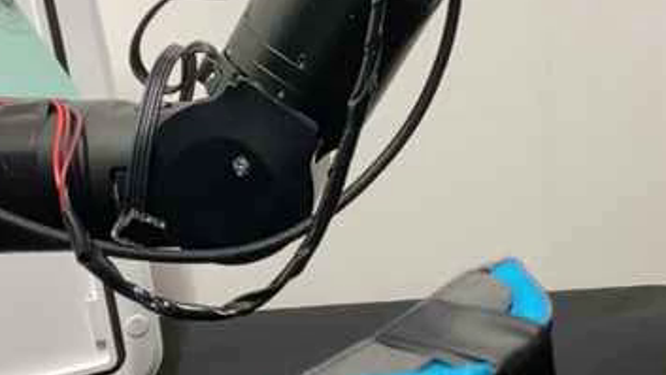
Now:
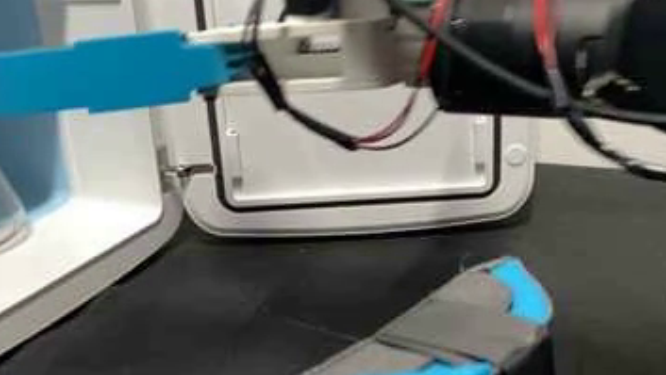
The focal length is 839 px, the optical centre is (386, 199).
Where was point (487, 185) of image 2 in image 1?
[113, 361]
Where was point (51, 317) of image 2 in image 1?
out of view
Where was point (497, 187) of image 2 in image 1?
[123, 361]
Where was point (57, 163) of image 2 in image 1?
out of view
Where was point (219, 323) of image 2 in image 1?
out of view
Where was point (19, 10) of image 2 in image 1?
out of view
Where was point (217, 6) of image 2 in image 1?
out of view
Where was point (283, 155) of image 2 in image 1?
out of view
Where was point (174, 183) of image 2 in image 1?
out of view
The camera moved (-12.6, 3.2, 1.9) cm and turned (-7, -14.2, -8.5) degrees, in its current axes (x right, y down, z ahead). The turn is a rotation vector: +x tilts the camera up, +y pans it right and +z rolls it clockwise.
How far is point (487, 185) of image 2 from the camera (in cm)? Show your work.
In image 1: (113, 361)
Lens distortion: small
Without the rotation = (113, 361) rotated by (7, 14.2, 8.5) degrees = (320, 227)
Shift in x = 320 - 487 = -167 px
Pixels from centre = 320 - 386 = -66 px
Depth = (focal length * move right - pixels from centre * move ahead) / shift = (839 * (-12.6) - (-66) * 1.9) / (-167) = (-10571.4 - (-125.4)) / (-167) = -10446 / (-167) = 62.6 cm
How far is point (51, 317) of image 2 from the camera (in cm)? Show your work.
In image 1: out of view, so can't triangulate
Estimated depth ≈ 52.6 cm
